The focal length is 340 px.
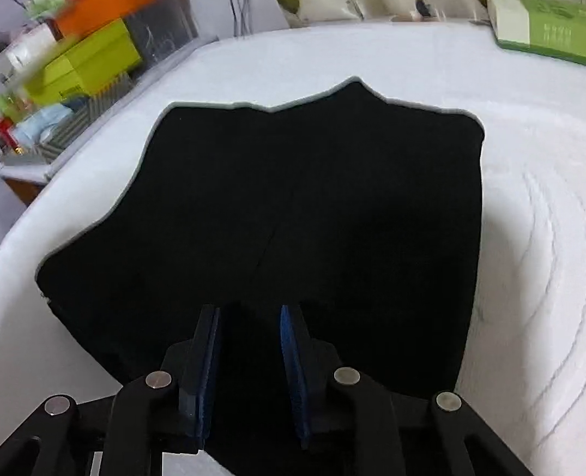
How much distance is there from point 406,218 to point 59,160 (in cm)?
50.4

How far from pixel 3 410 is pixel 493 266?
0.982 feet

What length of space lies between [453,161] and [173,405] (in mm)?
165

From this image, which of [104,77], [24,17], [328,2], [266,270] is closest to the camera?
[266,270]

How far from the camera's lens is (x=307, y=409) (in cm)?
7.1

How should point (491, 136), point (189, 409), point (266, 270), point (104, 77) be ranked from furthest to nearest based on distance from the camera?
point (104, 77) > point (491, 136) > point (266, 270) > point (189, 409)

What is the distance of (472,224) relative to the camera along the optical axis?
0.445 ft

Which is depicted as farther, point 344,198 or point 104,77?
point 104,77

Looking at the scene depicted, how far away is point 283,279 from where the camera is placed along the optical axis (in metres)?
0.146

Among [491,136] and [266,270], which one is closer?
[266,270]

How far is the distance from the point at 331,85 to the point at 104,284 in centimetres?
24.3

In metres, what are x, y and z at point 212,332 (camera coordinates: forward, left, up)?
(0.097, 0.024, -0.029)

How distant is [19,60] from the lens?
0.396 m

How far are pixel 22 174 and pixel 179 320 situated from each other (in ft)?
1.854

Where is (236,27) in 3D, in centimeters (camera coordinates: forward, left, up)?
(62.0, 10.9, 45.7)

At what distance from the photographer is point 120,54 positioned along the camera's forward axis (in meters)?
0.497

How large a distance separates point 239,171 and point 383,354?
5.53 inches

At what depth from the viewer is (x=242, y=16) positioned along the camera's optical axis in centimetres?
59.2

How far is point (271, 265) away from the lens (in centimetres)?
15.1

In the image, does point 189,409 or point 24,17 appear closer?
point 189,409

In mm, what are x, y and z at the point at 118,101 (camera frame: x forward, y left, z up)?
(498, 300, 241)

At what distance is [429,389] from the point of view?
100mm

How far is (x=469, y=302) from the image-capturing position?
115 millimetres
